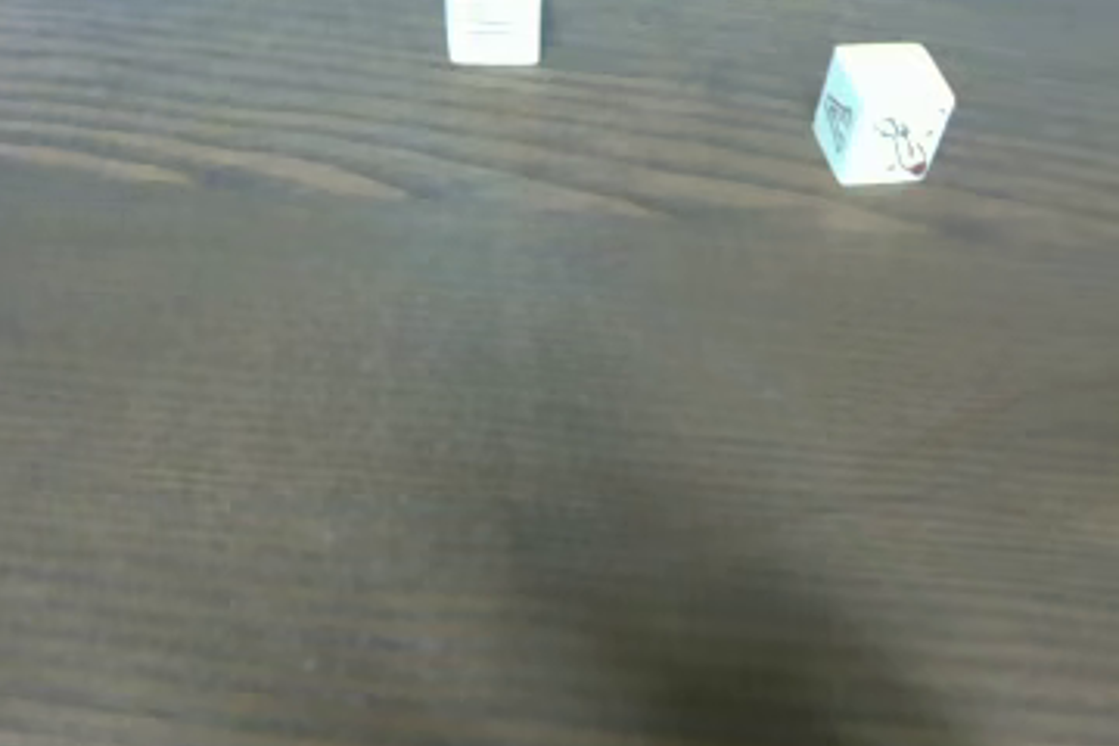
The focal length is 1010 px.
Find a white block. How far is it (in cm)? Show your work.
Position in the image: (887, 97)
Edges: (884, 45), (884, 181)
Size in the image = 181 - 45 = 136 px
Real size ~ 4.0 cm
Depth = focal length * real size / size in the image = 1010 * 4.0 / 136 = 29.7 cm
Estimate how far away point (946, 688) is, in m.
0.221
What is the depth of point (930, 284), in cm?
29.4
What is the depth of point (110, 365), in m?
0.247
